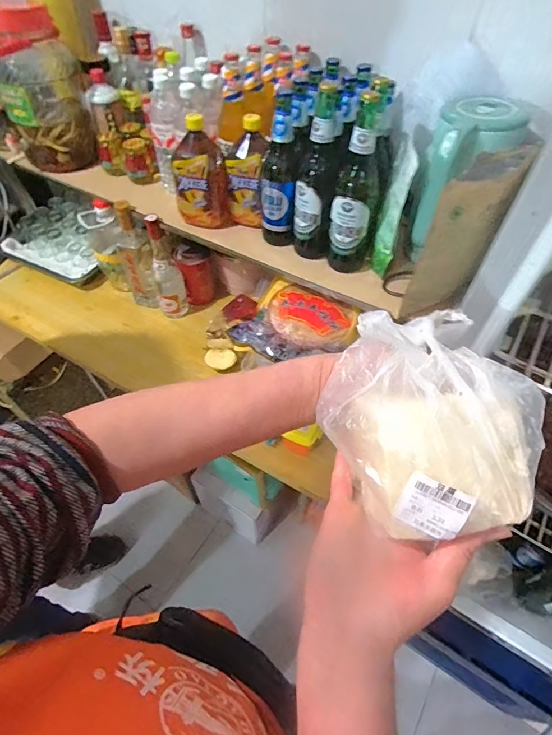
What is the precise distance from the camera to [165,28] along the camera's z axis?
920mm

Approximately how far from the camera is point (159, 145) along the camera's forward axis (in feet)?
2.803

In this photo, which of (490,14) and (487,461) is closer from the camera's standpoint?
(487,461)

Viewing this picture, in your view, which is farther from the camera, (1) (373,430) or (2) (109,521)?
(2) (109,521)

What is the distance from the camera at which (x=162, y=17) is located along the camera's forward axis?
0.912 m

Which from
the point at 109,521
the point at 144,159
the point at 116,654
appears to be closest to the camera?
the point at 116,654

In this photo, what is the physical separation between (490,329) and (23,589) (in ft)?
1.315

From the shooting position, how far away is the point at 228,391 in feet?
1.184

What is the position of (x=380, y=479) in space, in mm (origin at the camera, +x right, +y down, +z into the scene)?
(68, 73, 269)

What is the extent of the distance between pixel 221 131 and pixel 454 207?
1.675ft

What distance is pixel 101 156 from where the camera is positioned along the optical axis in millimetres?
961

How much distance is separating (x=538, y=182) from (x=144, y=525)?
1496mm

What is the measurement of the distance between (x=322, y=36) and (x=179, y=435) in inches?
32.31

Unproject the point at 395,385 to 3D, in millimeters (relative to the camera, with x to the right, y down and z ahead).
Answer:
(81, 12, 280)

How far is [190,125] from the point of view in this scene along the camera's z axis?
2.412 feet

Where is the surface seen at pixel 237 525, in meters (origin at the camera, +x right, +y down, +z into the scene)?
(-0.134, 0.552, 1.442)

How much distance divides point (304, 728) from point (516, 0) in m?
0.929

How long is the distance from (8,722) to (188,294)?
922mm

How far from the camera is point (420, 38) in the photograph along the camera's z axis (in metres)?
0.694

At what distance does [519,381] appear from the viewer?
0.256 m

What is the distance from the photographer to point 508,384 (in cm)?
25.7

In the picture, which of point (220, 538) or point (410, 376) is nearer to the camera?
point (410, 376)

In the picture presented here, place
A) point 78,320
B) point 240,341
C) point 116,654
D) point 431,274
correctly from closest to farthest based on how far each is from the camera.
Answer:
point 116,654 < point 431,274 < point 240,341 < point 78,320
